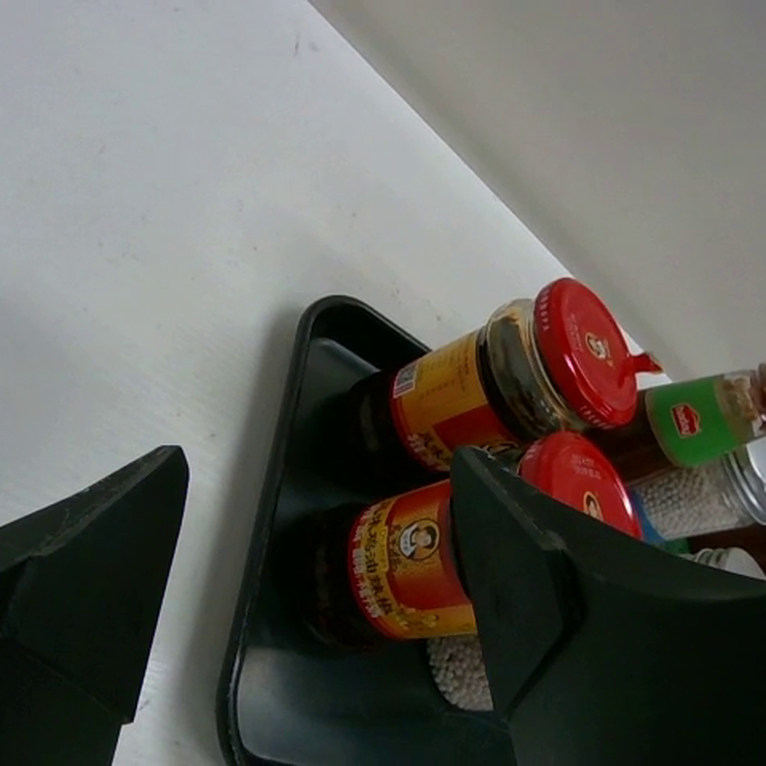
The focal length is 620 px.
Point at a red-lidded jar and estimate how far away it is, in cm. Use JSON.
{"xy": [551, 366], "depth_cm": 24.0}
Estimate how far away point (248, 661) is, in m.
0.252
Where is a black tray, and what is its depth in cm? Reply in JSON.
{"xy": [300, 702], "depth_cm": 26.1}
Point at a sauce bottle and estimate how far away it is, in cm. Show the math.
Location: (687, 423)
Edges: (698, 379), (720, 456)
Span in pixels = √((720 − 698)² + (456 − 379)²) = 80 px
Actual span ≈ 3.6 cm
Distance from the camera = focal length × actual span ÷ span in pixels = 620 × 3.6 ÷ 80 = 27.9 cm
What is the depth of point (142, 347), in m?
0.273
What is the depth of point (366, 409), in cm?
31.5
